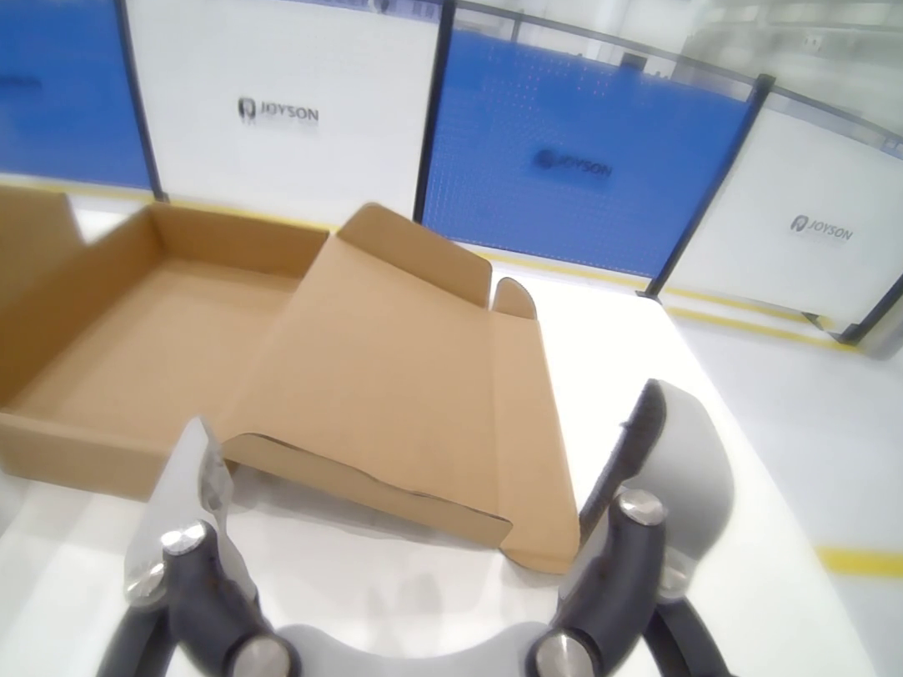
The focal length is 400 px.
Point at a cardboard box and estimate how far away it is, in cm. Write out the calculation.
Location: (353, 365)
Edge pixels: (6, 307), (553, 404)
Size in the image = √((553 − 6)² + (404 − 307)²) = 556 px
Physical size ≈ 48.4 cm
Depth = focal length × physical size ÷ size in the image = 400 × 48.4 ÷ 556 = 34.8 cm
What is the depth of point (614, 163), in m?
2.005
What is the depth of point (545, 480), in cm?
33.6
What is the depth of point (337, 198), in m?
2.191
